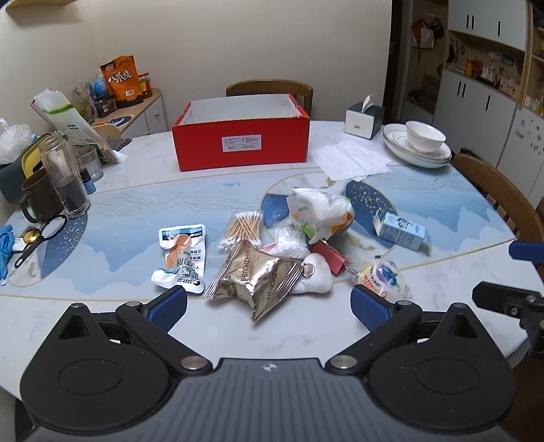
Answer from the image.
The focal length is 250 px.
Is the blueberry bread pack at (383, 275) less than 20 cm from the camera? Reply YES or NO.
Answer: NO.
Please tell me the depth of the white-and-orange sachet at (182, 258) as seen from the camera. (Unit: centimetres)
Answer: 32.7 cm.
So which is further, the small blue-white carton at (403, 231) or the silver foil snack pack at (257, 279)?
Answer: The small blue-white carton.
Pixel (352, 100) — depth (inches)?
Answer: 51.5 in.
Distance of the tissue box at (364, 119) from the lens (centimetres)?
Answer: 63.0 cm.
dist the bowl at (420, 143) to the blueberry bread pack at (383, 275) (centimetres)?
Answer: 43.3 cm.
